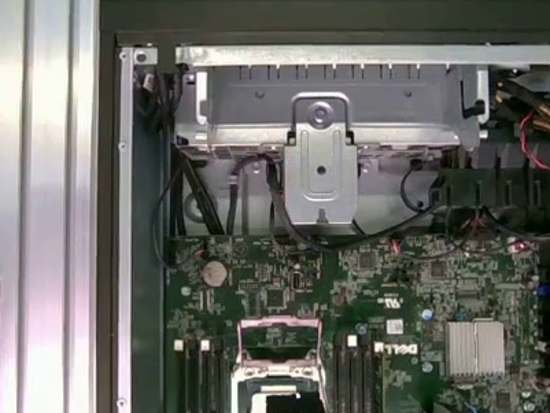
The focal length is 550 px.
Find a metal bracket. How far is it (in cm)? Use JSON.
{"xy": [321, 150], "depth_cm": 36.4}
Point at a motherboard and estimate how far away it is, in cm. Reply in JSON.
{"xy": [413, 331], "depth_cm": 44.0}
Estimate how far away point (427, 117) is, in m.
0.367
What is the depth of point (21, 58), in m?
0.474
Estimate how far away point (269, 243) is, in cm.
44.3
